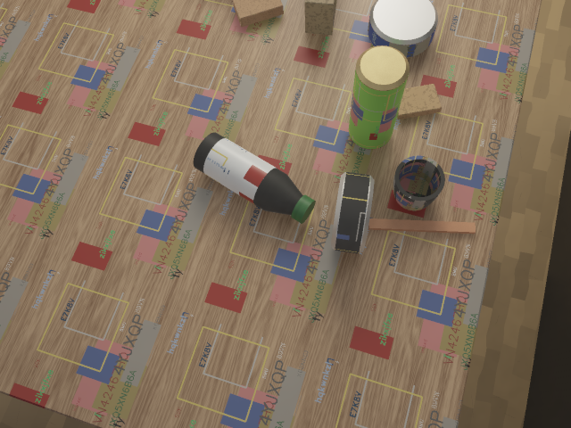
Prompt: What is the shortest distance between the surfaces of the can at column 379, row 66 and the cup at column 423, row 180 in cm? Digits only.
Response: 4

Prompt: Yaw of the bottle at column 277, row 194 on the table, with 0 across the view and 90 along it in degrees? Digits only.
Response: 34

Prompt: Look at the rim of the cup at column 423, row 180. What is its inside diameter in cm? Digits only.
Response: 5

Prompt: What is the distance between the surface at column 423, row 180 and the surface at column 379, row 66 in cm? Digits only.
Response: 16

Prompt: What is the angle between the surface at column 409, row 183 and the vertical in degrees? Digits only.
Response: 90

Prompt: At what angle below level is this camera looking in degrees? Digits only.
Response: 69

